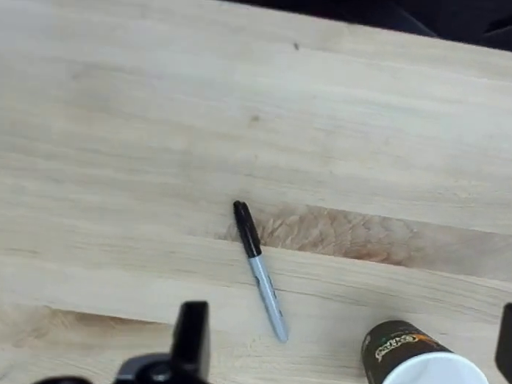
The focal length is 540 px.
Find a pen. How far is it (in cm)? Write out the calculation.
Position in the image: (243, 215)
Endpoints: (237, 201), (282, 342)
Apparent size = √((282 − 237)² + (342 − 201)²) = 148 px
True size ≈ 13.5 cm
Distance from the camera = focal length × true size ÷ apparent size = 540 × 13.5 ÷ 148 = 49.3 cm
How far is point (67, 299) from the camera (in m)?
0.484
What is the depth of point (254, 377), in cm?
50.9
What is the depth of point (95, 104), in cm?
44.6
